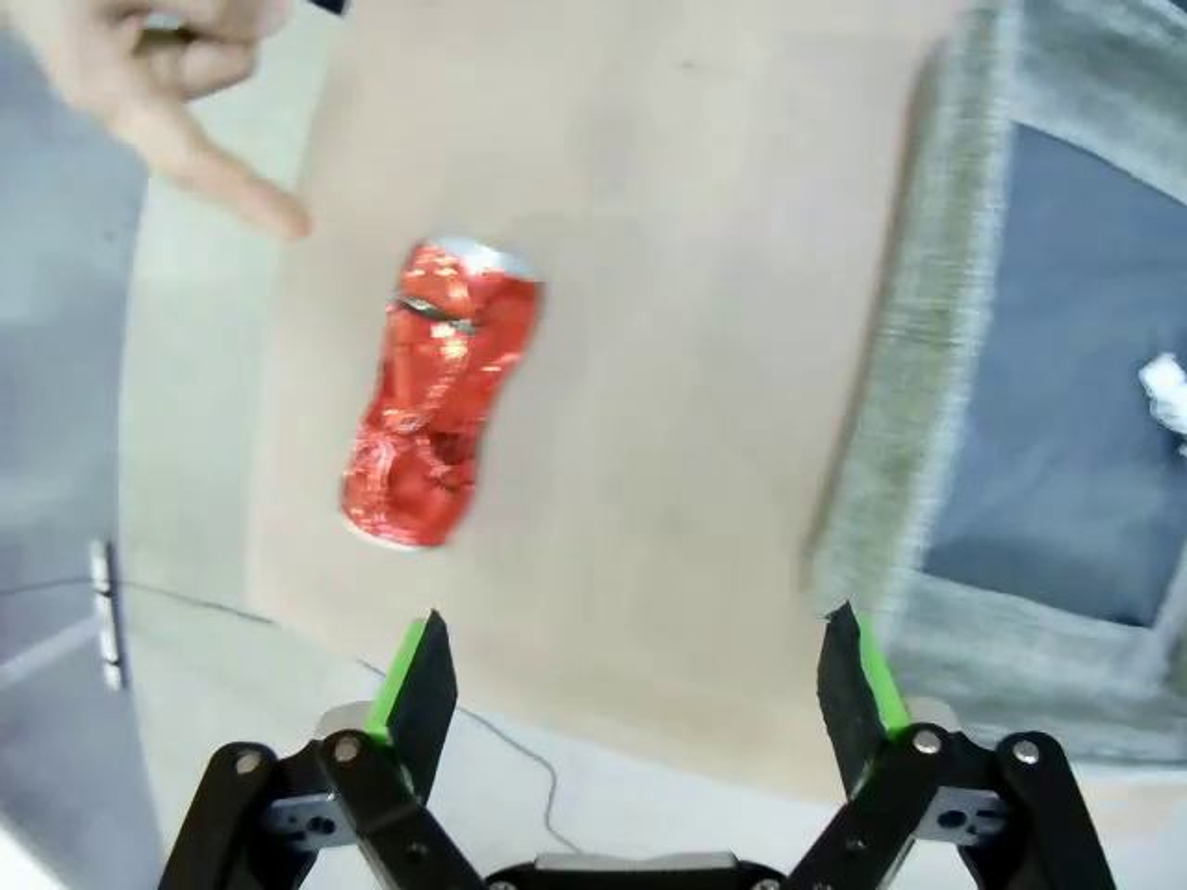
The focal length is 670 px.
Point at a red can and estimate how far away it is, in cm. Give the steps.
Location: (442, 418)
Edge pixels: (379, 375), (490, 412)
Size in the image = sqrt((490 - 379)**2 + (412 - 375)**2) = 117 px
Real size ~ 4.8 cm
Depth = focal length * real size / size in the image = 670 * 4.8 / 117 = 27.5 cm
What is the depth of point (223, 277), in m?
1.276
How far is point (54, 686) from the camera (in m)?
1.440
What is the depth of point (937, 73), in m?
0.206
